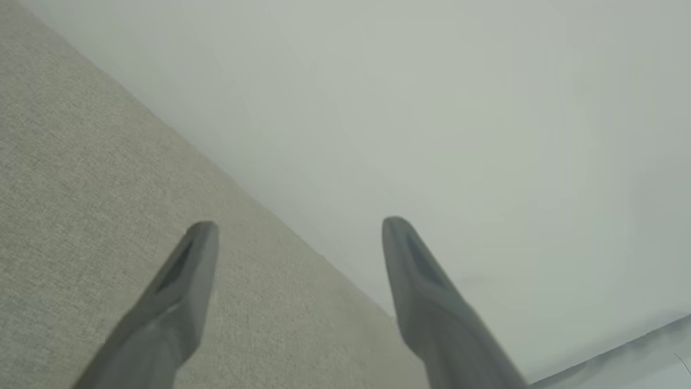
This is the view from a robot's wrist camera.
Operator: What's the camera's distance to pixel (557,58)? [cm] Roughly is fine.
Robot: 65 centimeters from the camera.
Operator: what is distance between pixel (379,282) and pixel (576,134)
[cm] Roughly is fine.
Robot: About 45 centimeters.
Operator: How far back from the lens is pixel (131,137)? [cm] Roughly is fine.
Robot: Roughly 34 centimeters.
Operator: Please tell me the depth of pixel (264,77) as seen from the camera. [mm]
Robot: I'd estimate 580 millimeters.
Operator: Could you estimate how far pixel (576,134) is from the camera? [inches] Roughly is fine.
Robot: Depth: 29 inches.
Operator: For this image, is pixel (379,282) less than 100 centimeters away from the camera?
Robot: yes
